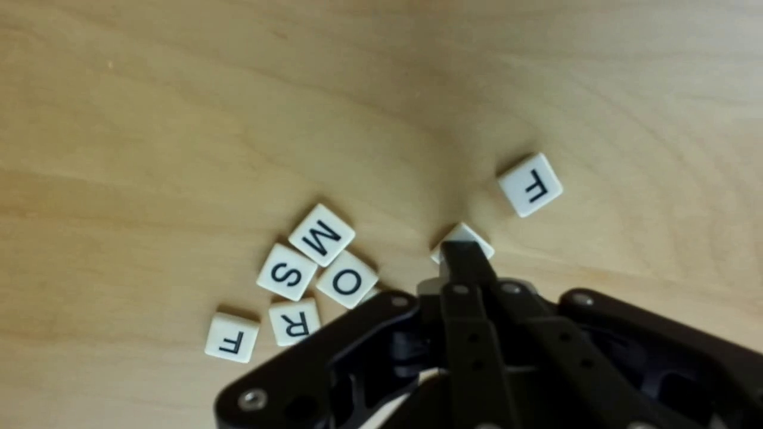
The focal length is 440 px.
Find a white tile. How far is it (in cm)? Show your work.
Position in the image: (322, 236)
Edges: (306, 254), (338, 217)
Apparent span = √((338 - 306)² + (254 - 217)²) = 49 px
True span ≈ 1.9 cm
Distance = focal length × true span / apparent span = 440 × 1.9 / 49 = 17.1 cm
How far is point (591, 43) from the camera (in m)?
0.148
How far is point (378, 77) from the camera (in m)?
0.148
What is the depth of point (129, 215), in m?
0.160
